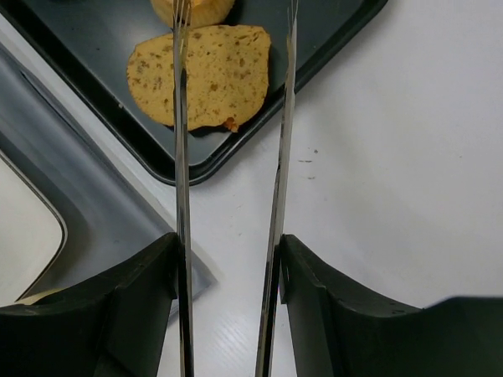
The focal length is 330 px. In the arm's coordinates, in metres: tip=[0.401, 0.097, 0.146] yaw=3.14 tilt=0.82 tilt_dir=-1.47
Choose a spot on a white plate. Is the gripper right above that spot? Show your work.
White plate: at (16, 232)
Where the gripper would land: (253, 212)
Offset right in the picture: about -0.211 m
Offset up in the picture: about -0.018 m
Picture right, in the arm's axes = (cos(yaw), sin(yaw)) = (cos(3.14), sin(3.14)) = (-1.000, 0.002)
Picture up, in the arm's axes = (-sin(yaw), cos(yaw)) = (-0.002, -1.000)
Move = offset right * picture right + offset up * picture up = -0.211 * (-1.000, 0.002) + (-0.018) * (-0.002, -1.000) = (0.211, 0.018) m
New position = tip + move = (0.401, 0.097) + (0.211, 0.018) = (0.612, 0.115) m
Length of the move = sqrt(0.211^2 + 0.018^2) = 0.212 m
Lined up (within 0.02 m)? 0.212 >= 0.02, so no
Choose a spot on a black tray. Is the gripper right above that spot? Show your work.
Black tray: at (87, 38)
Where the gripper would land: (253, 212)
Offset right in the picture: about -0.143 m
Offset up in the picture: about 0.151 m
Picture right, in the arm's axes = (cos(yaw), sin(yaw)) = (cos(3.14), sin(3.14)) = (-1.000, 0.002)
Picture up, in the arm's axes = (-sin(yaw), cos(yaw)) = (-0.002, -1.000)
Move = offset right * picture right + offset up * picture up = -0.143 * (-1.000, 0.002) + 0.151 * (-0.002, -1.000) = (0.143, -0.151) m
New position = tip + move = (0.401, 0.097) + (0.143, -0.151) = (0.544, -0.054) m
Length of the move = sqrt(0.143^2 + (-0.151)^2) = 0.208 m
Lined up (within 0.02 m)? 0.208 >= 0.02, so no
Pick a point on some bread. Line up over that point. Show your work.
Bread: at (227, 56)
Where the gripper would land: (253, 212)
Offset right in the picture: about -0.017 m
Offset up in the picture: about 0.120 m
Picture right, in the arm's axes = (cos(yaw), sin(yaw)) = (cos(3.14), sin(3.14)) = (-1.000, 0.002)
Picture up, in the arm's axes = (-sin(yaw), cos(yaw)) = (-0.002, -1.000)
Move = offset right * picture right + offset up * picture up = -0.017 * (-1.000, 0.002) + 0.120 * (-0.002, -1.000) = (0.017, -0.120) m
New position = tip + move = (0.401, 0.097) + (0.017, -0.120) = (0.418, -0.023) m
Length of the move = sqrt(0.017^2 + (-0.120)^2) = 0.121 m
Already lined up (within 0.02 m)? 0.121 >= 0.02, so no
